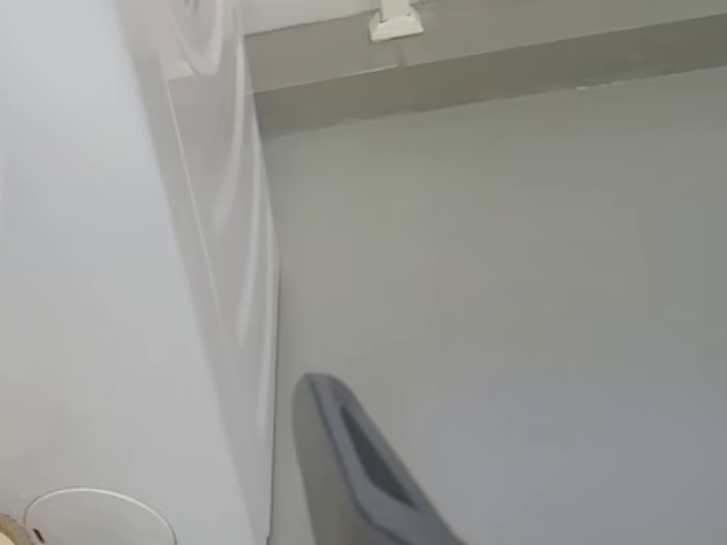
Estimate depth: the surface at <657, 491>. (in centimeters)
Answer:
65.2 cm.
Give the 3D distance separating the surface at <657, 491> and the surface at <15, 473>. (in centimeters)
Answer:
47.0 cm.
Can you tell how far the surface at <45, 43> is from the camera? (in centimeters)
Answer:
33.0 cm.
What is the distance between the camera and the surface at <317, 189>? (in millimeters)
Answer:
1095 mm.
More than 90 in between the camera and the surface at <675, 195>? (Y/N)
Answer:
N.
